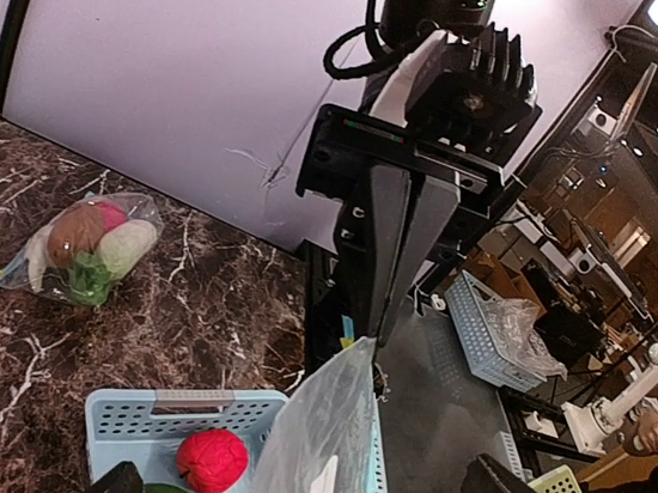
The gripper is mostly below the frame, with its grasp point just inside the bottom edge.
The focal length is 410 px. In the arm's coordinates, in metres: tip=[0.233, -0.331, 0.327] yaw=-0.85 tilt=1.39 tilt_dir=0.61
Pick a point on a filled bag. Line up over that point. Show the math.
Filled bag: pixel (84, 248)
Spot straight below the gripper: below the picture
Gap right in the picture ≈ -0.140 m
Gap up in the picture ≈ 0.285 m
Picture right, in the arm's axes = (cos(yaw), sin(yaw)) = (cos(-0.85), sin(-0.85)) = (0.660, -0.751)
Picture up, in the arm's axes = (-sin(yaw), cos(yaw)) = (0.751, 0.660)
Move = gap right × picture right + gap up × picture up = -0.140 × (0.660, -0.751) + 0.285 × (0.751, 0.660) = (0.122, 0.293) m
Goal = tip + move = (0.233, -0.331) + (0.122, 0.293) = (0.355, -0.038) m
Distance to move = √(0.122² + 0.293²) = 0.317 m
Lined up before the move (within 0.02 m)? 0.317 ≥ 0.02, so no
